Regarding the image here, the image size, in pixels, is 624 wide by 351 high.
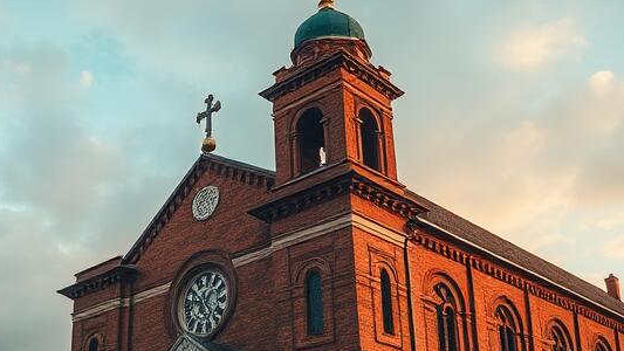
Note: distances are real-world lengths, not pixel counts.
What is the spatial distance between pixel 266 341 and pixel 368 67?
9.38m

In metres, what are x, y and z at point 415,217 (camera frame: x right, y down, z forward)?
(3.14, 1.32, 25.97)

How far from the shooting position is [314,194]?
24.4 meters

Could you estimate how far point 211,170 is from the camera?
29.2 meters

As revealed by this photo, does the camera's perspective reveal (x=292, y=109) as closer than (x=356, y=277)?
No

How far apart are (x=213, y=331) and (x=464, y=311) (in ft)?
27.2

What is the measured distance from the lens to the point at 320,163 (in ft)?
92.9

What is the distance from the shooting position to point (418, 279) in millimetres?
25801

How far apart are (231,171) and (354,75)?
5357 mm

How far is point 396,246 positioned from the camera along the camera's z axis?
25042 mm

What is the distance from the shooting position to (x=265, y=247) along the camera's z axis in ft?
85.7

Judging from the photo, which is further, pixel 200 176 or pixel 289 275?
pixel 200 176

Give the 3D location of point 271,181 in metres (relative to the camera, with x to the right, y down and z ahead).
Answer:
(-1.39, 0.23, 27.13)

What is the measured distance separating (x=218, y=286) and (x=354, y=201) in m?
6.41

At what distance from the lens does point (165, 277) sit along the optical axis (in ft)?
94.9

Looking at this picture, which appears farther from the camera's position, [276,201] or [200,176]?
[200,176]

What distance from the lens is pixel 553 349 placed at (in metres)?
32.3

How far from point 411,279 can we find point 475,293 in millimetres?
4113

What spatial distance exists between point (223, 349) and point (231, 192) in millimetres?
5675

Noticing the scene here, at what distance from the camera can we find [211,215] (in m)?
28.4

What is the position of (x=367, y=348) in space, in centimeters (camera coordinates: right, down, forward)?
(146, 468, 2221)
